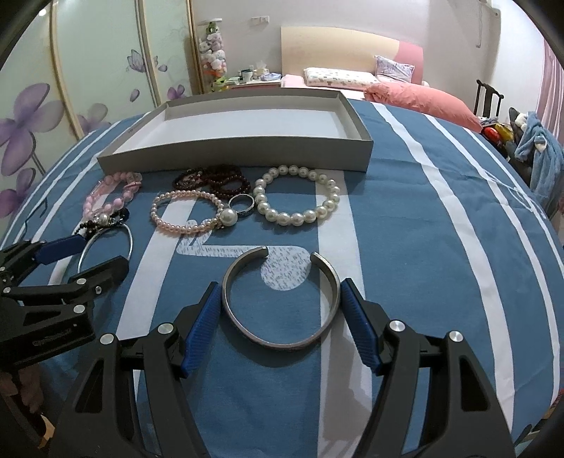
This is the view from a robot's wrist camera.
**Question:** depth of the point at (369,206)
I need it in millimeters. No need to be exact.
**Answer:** 167 millimeters

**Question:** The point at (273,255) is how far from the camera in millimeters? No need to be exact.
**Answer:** 141 millimeters

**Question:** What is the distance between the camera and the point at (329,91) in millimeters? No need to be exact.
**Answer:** 302 millimeters

